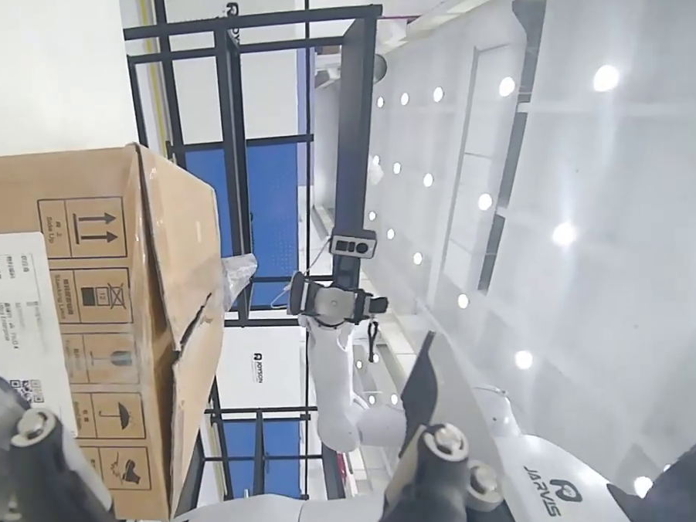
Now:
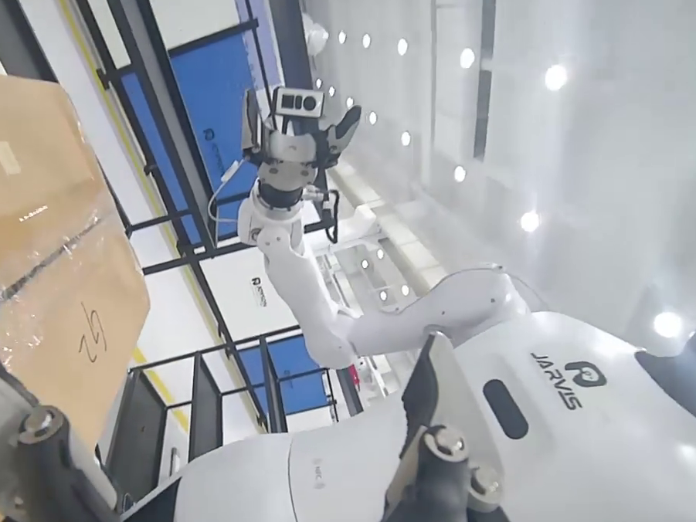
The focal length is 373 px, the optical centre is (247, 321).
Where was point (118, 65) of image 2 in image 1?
[186, 142]
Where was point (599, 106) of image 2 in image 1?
[599, 267]
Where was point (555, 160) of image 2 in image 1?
[553, 306]
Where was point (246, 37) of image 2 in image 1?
[300, 146]
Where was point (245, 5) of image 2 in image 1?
[305, 121]
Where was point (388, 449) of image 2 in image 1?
out of view
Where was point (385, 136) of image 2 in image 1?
[399, 252]
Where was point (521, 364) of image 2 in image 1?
[514, 473]
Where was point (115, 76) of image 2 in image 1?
[180, 149]
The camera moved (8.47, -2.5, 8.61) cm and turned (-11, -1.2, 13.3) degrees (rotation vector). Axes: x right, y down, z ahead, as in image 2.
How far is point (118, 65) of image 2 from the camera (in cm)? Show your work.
Match in image 1: (186, 142)
Lens distortion: too large to triangulate
Estimated depth ≈ 249.3 cm
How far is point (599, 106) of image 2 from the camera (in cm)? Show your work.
Match in image 1: (599, 267)
Lens distortion: too large to triangulate
Estimated depth ≈ 349.4 cm
